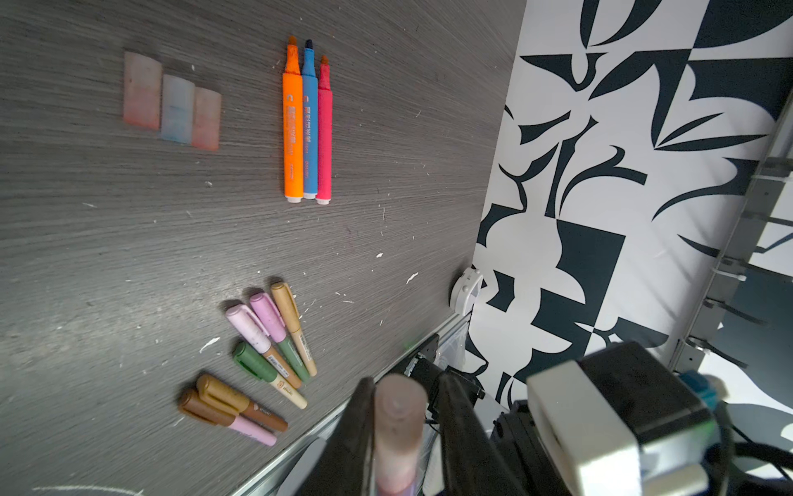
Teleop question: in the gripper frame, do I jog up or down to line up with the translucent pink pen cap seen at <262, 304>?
down
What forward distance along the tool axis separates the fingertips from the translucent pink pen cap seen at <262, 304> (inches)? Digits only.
5.5
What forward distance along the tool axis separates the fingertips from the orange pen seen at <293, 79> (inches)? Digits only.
7.6
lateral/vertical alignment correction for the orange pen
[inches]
left by 3.5, then up by 3.7
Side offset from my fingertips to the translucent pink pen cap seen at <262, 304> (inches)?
left by 5.1
